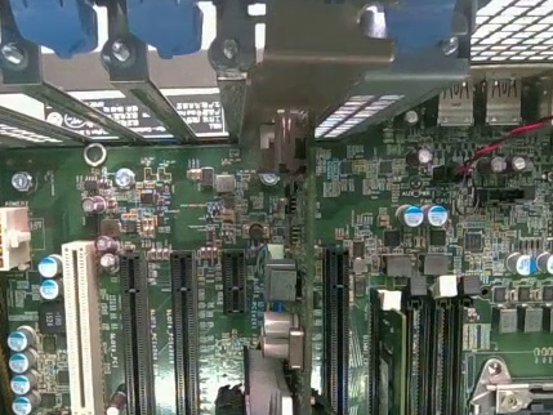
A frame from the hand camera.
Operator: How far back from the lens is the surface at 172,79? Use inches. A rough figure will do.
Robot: Somewhere near 4in.
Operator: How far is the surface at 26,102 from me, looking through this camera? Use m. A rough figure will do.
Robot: The camera is 0.12m from the surface at 26,102.
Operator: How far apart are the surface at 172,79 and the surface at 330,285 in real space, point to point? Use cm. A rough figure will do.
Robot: I'd say 12cm.
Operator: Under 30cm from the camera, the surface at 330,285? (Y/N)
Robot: Y
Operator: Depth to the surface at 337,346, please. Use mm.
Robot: Depth: 203mm.
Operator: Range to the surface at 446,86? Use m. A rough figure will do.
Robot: I'd say 0.11m.
